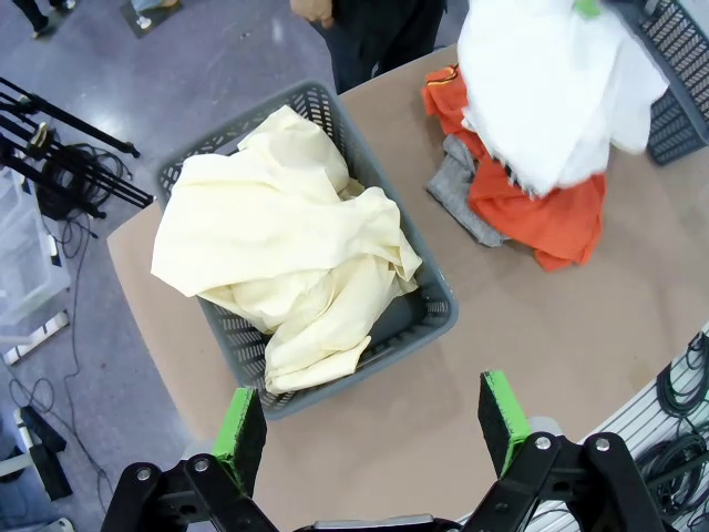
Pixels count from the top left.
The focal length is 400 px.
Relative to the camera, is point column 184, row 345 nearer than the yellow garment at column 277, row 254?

no

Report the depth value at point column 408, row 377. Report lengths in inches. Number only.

19.1

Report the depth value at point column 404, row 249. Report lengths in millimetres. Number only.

382

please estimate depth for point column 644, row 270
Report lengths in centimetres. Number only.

48.6

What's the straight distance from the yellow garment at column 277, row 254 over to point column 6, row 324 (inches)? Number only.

72.3

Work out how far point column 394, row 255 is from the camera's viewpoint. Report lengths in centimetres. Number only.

37.9

